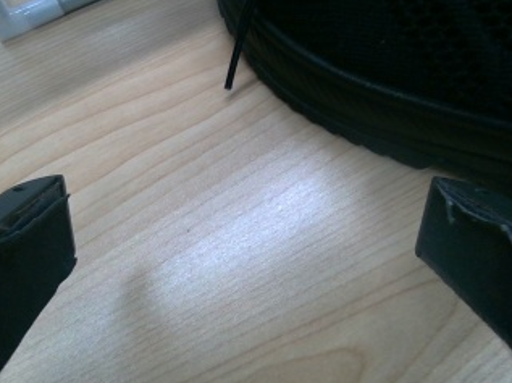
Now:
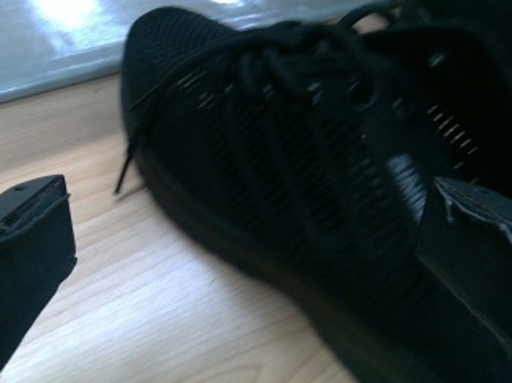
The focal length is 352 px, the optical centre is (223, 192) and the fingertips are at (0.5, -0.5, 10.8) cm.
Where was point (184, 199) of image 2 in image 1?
[326, 74]
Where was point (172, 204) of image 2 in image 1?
[306, 88]
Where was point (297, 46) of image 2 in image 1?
out of view
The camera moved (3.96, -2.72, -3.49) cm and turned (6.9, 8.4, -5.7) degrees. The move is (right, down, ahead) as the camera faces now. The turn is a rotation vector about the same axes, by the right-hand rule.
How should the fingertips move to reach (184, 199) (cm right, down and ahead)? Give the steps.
Same point in image 1: (326, 74)
Lens distortion: small
With the camera's turn undone = (326, 74) rotated by (-6.9, -8.4, 5.7) degrees = (278, 130)
Parallax in x = 278 − 184 = 94 px
Pixels from centre = 278 − 223 = 55 px
Depth = (focal length × move right − pixels from centre × move ahead) ÷ parallax = (352 × 3.96 − 55 × (-3.49)) ÷ 94 = (1393.92 − (-191.95)) ÷ 94 = 1585.87 ÷ 94 = 16.9 cm
Right of the camera = (x − centre x) × depth ÷ focal length = (184 − 223) × 16.9 ÷ 352 = -1.9 cm
Down from the camera = (y − centre y) × depth ÷ focal length = (199 − 192) × 16.9 ÷ 352 = 0.3 cm
From the fingertips = (right, down, depth) − fingertips = (-1.9, 0.3, 16.9) − (0.5, -0.5, 10.8) = (-2.4, 0.8, 6.1) cm
Between the fingers? no
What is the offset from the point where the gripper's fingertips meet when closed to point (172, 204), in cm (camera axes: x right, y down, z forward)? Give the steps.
Same point in image 1: (306, 88)
Lens distortion: small
With the camera's turn undone = (306, 88) rotated by (-6.9, -8.4, 5.7) degrees = (259, 140)
Parallax in x = 259 − 172 = 87 px
Pixels from centre = 259 − 223 = 36 px
Depth = (focal length × move right − pixels from centre × move ahead) ÷ parallax = (352 × 3.96 − 36 × (-3.49)) ÷ 87 = (1393.92 − (-125.64)) ÷ 87 = 1519.56 ÷ 87 = 17.5 cm
Right of the camera = (x − centre x) × depth ÷ focal length = (172 − 223) × 17.5 ÷ 352 = -2.5 cm
Down from the camera = (y − centre y) × depth ÷ focal length = (204 − 192) × 17.5 ÷ 352 = 0.6 cm
From the fingertips = (right, down, depth) − fingertips = (-2.5, 0.6, 17.5) − (0.5, -0.5, 10.8) = (-3.0, 1.1, 6.7) cm
Between the fingers? no
